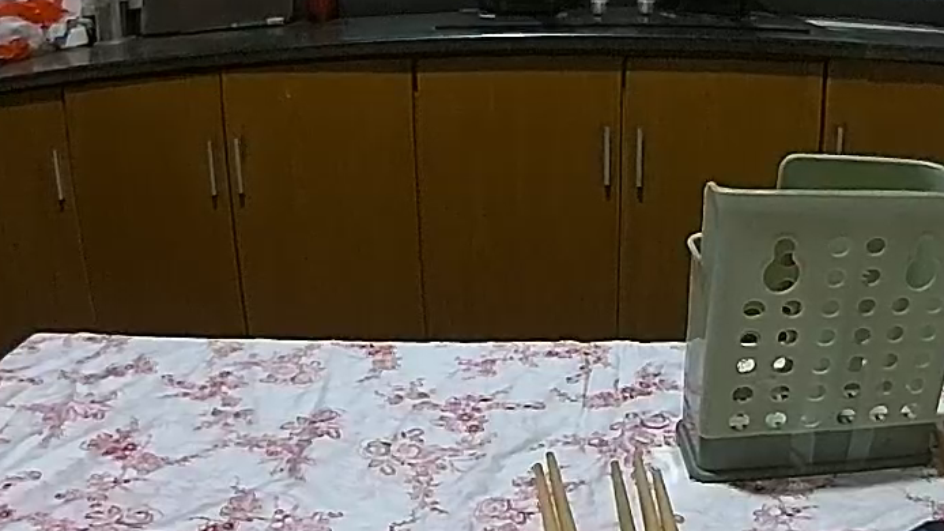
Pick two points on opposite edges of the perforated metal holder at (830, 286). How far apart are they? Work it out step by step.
Actual size ≈ 16.1 cm
Opposite edges: (823, 473), (842, 155)
Size in pixels = √((842 - 823)² + (473 - 155)²) = 319 px
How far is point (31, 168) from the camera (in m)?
1.57
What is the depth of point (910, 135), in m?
1.52
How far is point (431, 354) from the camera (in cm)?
53.4
